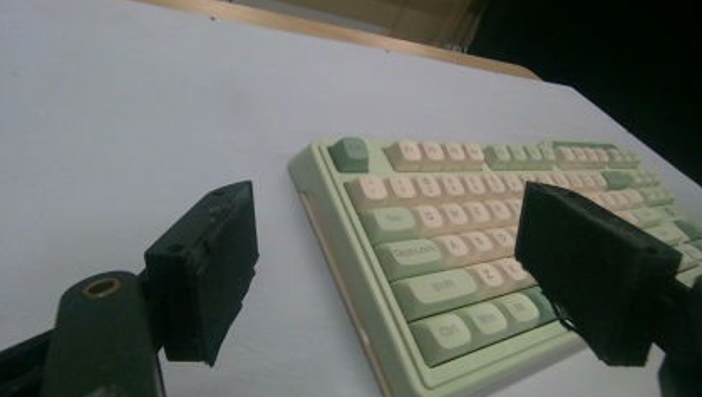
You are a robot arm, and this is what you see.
Locate a keyboard with one point.
=> <463, 248>
whats closer to the camera point <471, 178> or point <304, 307>
=> Point <304, 307>.
